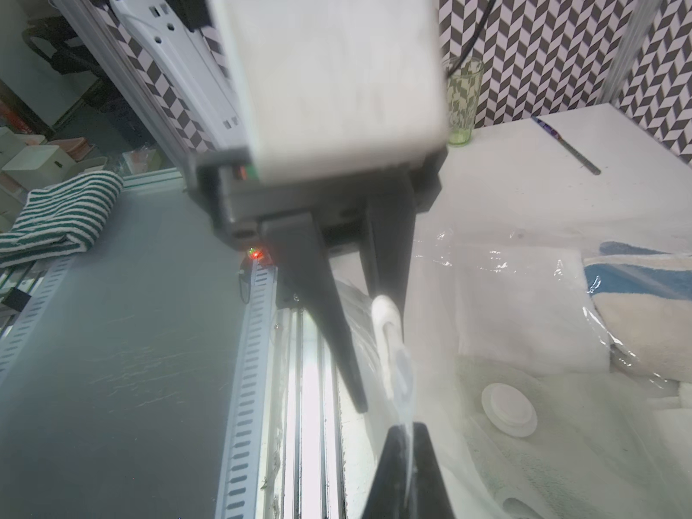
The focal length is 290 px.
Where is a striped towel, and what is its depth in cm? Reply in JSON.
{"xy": [62, 219], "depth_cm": 54.6}
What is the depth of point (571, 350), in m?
0.346
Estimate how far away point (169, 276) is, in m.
0.503
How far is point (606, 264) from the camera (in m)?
0.409
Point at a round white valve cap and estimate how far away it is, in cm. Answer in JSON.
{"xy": [509, 409], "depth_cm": 31.2}
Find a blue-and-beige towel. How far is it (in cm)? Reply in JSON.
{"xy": [682, 327], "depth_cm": 33.8}
